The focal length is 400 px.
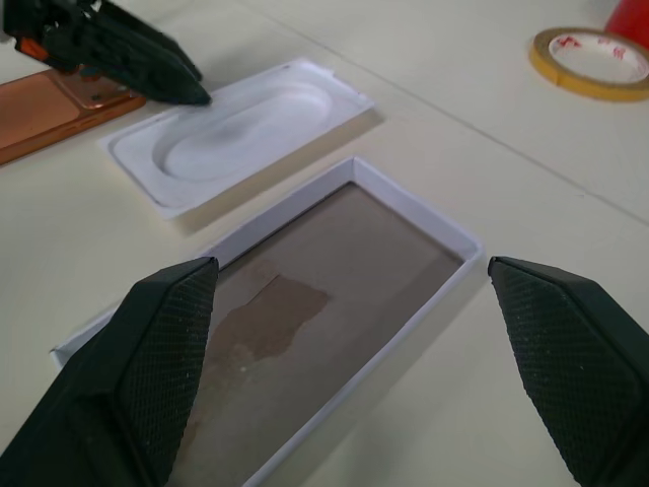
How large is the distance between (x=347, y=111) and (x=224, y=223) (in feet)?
0.446

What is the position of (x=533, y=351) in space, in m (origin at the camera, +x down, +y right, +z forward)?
(0.022, 0.044, 0.082)

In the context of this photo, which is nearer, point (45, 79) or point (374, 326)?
point (374, 326)

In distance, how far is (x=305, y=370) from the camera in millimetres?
180

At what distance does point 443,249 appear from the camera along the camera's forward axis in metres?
0.222

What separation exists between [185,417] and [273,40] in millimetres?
377

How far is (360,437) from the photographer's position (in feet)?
0.525

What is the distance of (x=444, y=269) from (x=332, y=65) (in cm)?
22.4

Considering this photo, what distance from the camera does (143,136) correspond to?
27.9 cm

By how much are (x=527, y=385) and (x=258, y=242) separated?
6.46 inches

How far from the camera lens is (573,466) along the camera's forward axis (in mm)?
69

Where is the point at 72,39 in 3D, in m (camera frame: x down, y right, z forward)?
(-0.117, -0.141, 0.225)

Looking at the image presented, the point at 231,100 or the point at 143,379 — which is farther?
the point at 231,100

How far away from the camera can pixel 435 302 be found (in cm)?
19.3

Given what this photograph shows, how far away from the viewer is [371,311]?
0.651 feet

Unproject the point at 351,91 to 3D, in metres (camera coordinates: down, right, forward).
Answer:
(-0.122, 0.026, 0.320)

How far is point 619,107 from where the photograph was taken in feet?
1.050

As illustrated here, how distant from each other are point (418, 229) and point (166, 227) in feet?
0.481

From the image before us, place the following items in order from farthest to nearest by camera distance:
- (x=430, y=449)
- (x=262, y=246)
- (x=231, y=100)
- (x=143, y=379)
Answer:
(x=231, y=100) → (x=262, y=246) → (x=430, y=449) → (x=143, y=379)

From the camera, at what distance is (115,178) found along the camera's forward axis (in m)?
0.262

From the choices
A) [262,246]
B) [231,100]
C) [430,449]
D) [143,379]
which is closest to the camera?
[143,379]

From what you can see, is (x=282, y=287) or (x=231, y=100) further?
(x=231, y=100)
